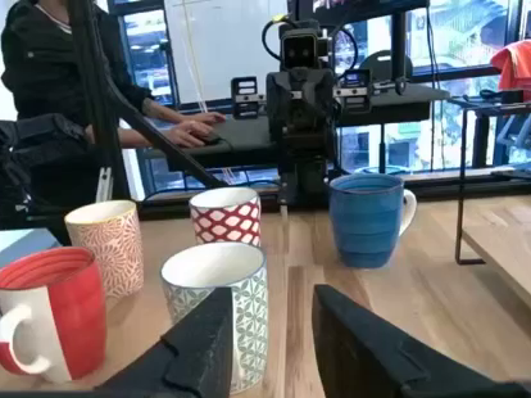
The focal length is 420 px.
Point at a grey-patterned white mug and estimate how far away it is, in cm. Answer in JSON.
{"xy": [216, 265], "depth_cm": 36.9}
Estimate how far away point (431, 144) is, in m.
3.452
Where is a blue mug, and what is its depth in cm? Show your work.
Location: (372, 220)
Edges: (373, 173), (373, 267)
Apparent span = 267 - 173 = 94 px
Physical span ≈ 11.6 cm
Depth = focal length × physical span / apparent span = 420 × 11.6 / 94 = 51.8 cm
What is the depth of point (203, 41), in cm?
346.8
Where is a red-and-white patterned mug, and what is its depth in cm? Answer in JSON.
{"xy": [101, 225], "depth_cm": 47.5}
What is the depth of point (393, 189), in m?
0.464
